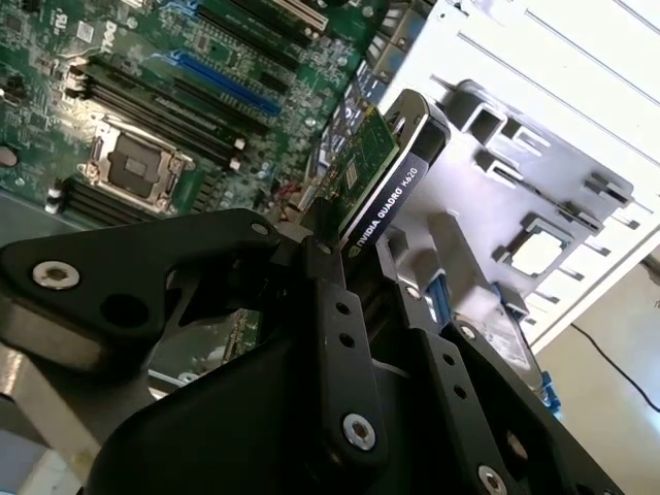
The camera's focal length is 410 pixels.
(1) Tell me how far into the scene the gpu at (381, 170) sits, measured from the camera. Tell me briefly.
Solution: Maybe 126 mm.
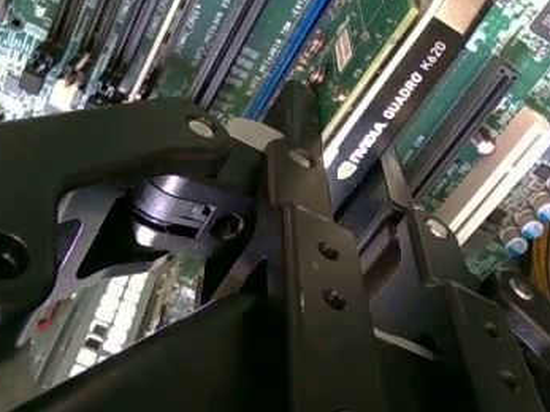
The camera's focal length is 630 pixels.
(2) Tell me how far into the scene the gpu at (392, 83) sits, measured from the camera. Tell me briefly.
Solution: Maybe 125 mm.
